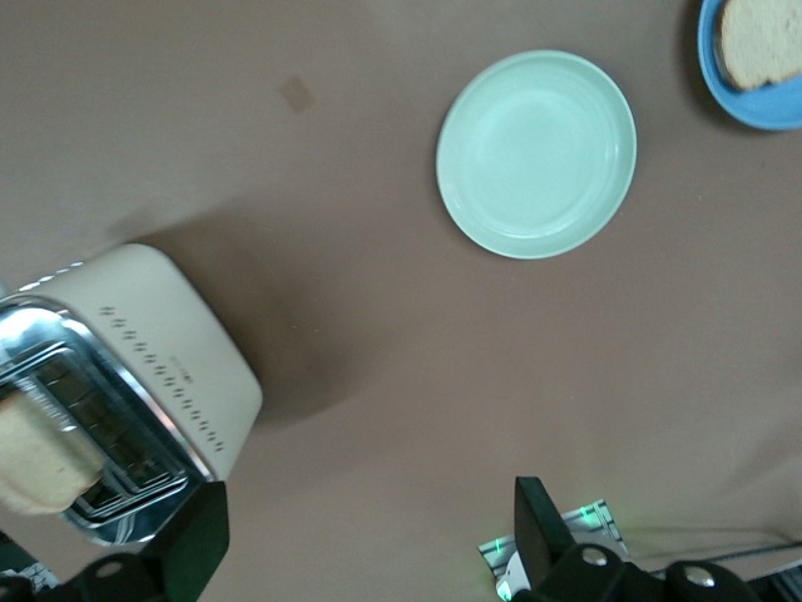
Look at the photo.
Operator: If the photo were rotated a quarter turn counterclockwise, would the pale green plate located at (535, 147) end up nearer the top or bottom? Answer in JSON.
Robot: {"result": "top"}
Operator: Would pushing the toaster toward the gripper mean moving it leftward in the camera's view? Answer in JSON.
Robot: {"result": "no"}
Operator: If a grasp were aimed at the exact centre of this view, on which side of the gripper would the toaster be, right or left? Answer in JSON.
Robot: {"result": "left"}
